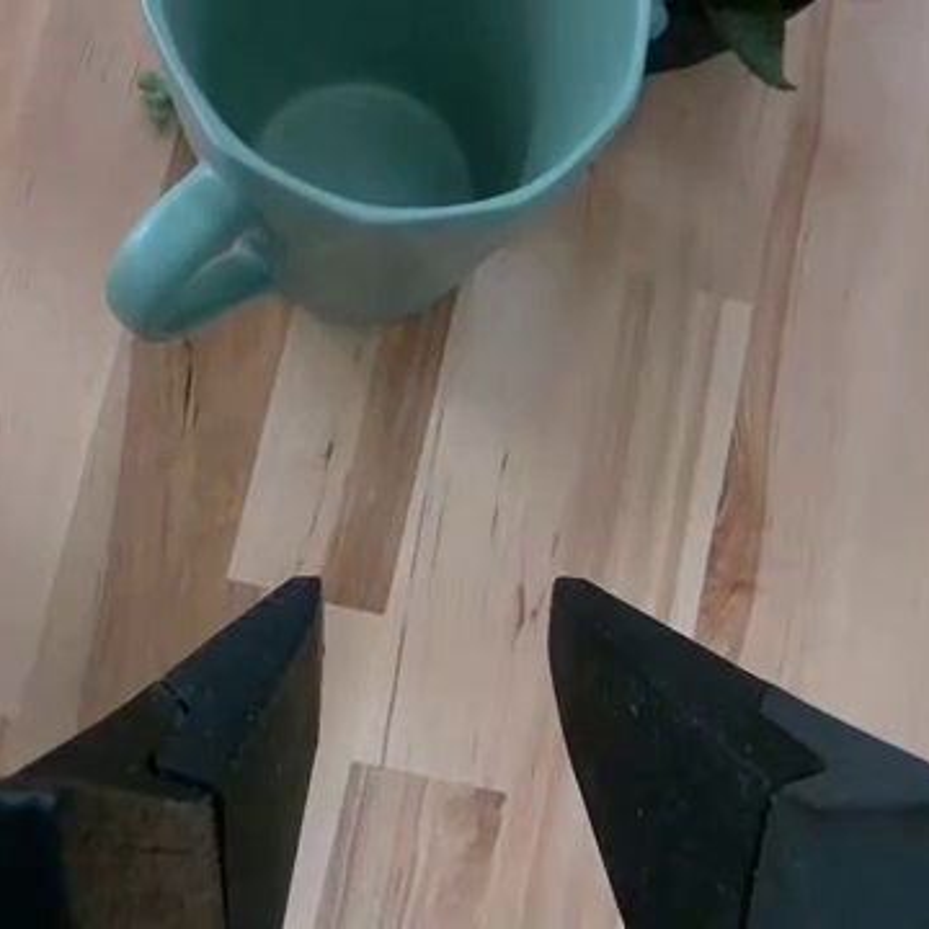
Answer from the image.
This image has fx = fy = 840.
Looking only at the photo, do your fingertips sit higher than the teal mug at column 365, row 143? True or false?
False.

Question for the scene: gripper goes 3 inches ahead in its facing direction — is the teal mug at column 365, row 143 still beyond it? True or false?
True.

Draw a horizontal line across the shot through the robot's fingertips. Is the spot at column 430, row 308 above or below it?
In the shot, the spot at column 430, row 308 is above the robot's fingertips.

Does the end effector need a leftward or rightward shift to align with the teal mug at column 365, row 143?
Going by the photo, left.

